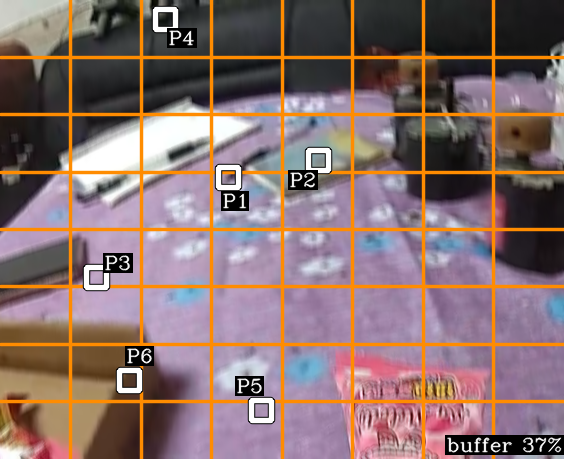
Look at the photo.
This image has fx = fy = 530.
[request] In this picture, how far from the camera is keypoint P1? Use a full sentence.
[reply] Seen from the camera, keypoint P1 lies at a depth of 48.3 cm.
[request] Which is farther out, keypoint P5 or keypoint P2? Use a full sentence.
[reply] Of the pair keypoint P5 and keypoint P2, the one farther out is keypoint P2.
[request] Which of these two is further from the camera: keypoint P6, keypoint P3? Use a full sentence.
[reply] Comparing how far keypoint P6 and keypoint P3 are from the camera, the farther is keypoint P3.
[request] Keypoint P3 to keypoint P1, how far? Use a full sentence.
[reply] A straight line from keypoint P3 to keypoint P1 would be 15.8 cm long.
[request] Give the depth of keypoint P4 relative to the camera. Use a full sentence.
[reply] The estimated depth of keypoint P4 from the camera is 145.9 cm.
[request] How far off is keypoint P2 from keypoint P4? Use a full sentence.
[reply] The straight-line distance between keypoint P4 and keypoint P2 is 121.3 cm.
